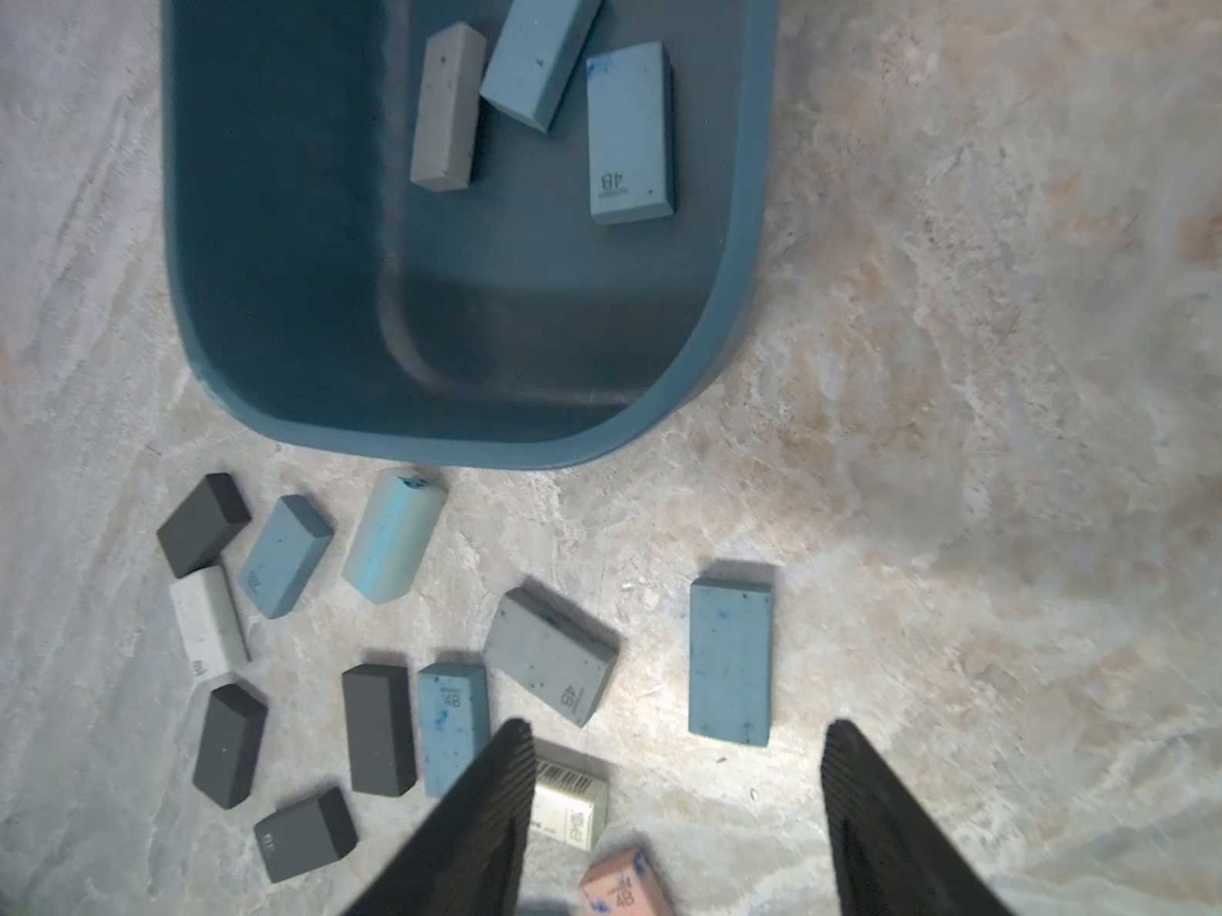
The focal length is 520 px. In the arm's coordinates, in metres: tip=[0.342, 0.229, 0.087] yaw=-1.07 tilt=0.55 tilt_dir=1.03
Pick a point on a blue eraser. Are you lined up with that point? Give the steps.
Blue eraser: at (732, 659)
Spot straight below the gripper: (748, 633)
Offset right in the picture ≈ -0.004 m
Offset up in the picture ≈ -0.008 m
Picture right, in the arm's axes = (cos(yaw), sin(yaw)) = (cos(-1.07), sin(-1.07)) = (0.480, -0.877)
Picture up, in the arm's axes = (-sin(yaw), cos(yaw)) = (0.877, 0.480)
Move = offset right × picture right + offset up × picture up = -0.004 × (0.480, -0.877) + (-0.008) × (0.877, 0.480) = (-0.009, 0.000) m
New position = tip + move = (0.342, 0.229) + (-0.009, 0.000) = (0.333, 0.229) m
Distance to move = √((-0.009)² + 0.000²) = 0.009 m
Lined up (within 0.02 m)? 0.009 < 0.02, so yes
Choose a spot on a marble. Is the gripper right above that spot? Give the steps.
Marble: at (1017, 471)
Spot straight below the gripper: (748, 633)
Offset right in the picture ≈ 0.074 m
Offset up in the picture ≈ 0.047 m
Picture right, in the arm's axes = (cos(yaw), sin(yaw)) = (cos(-1.07), sin(-1.07)) = (0.480, -0.877)
Picture up, in the arm's axes = (-sin(yaw), cos(yaw)) = (0.877, 0.480)
Move = offset right × picture right + offset up × picture up = 0.074 × (0.480, -0.877) + 0.047 × (0.877, 0.480) = (0.077, -0.042) m
New position = tip + move = (0.342, 0.229) + (0.077, -0.042) = (0.419, 0.187) m
Distance to move = √(0.077² + (-0.042)²) = 0.088 m
Lined up (within 0.02 m)? 0.088 ≥ 0.02, so no
